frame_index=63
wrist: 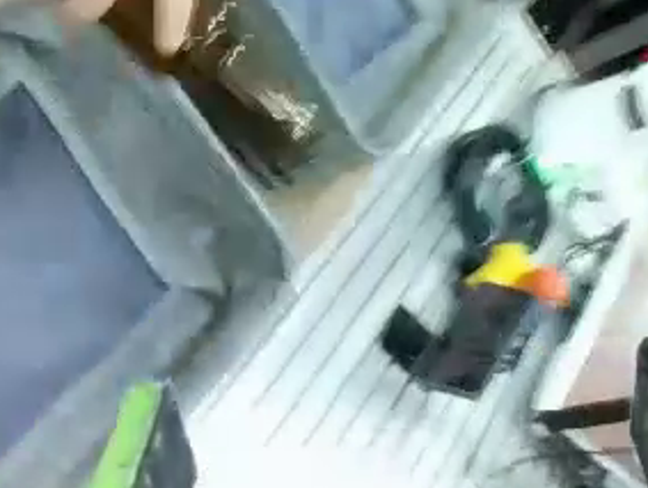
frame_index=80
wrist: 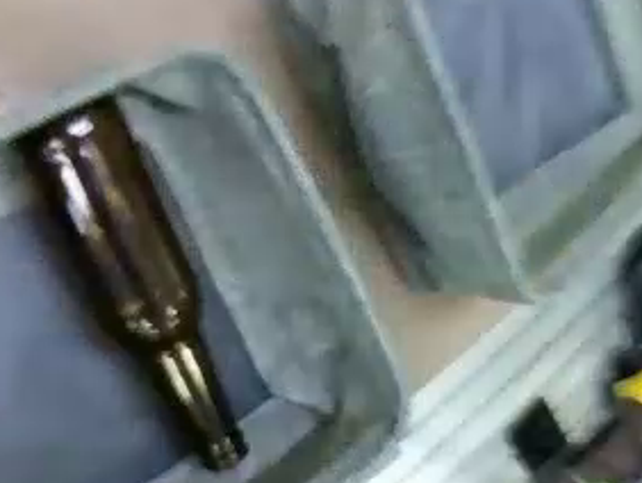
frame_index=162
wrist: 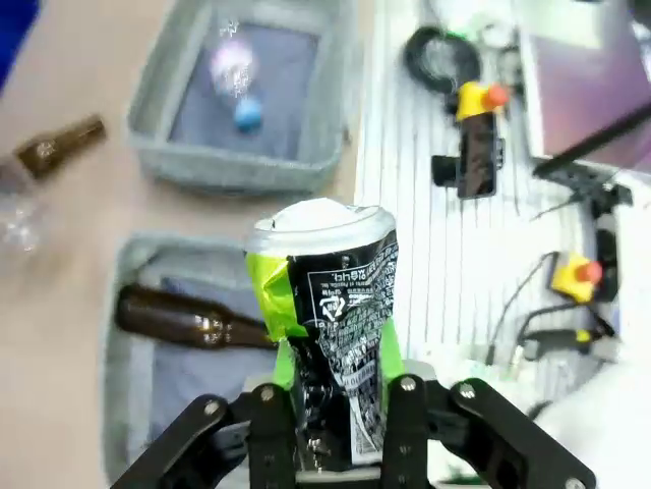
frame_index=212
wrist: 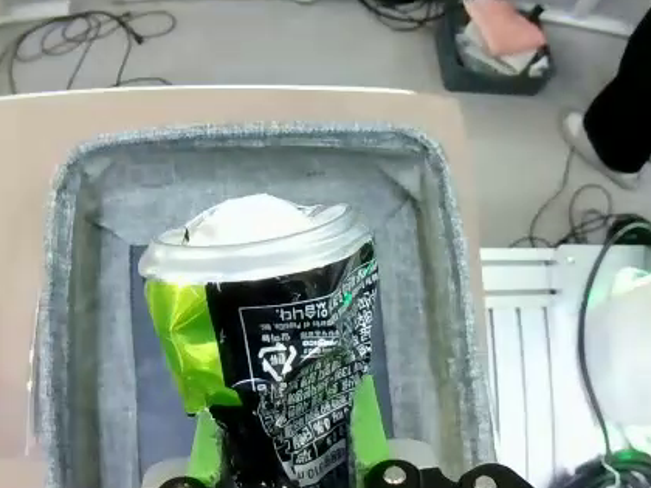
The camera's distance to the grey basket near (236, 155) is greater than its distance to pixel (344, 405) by 7.9 inches.
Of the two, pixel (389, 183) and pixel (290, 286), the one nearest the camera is pixel (290, 286).
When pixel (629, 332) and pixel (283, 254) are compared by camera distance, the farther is pixel (629, 332).
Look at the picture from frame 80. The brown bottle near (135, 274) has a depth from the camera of 14.5 inches.
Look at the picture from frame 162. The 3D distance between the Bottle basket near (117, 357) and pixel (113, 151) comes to 10.2 inches.
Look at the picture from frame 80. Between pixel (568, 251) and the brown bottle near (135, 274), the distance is 9.9 inches.
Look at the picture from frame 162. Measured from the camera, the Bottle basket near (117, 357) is 13.4 inches away.
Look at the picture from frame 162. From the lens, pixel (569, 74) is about 24.1 inches away.
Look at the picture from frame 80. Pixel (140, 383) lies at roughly 16.4 inches from the camera.
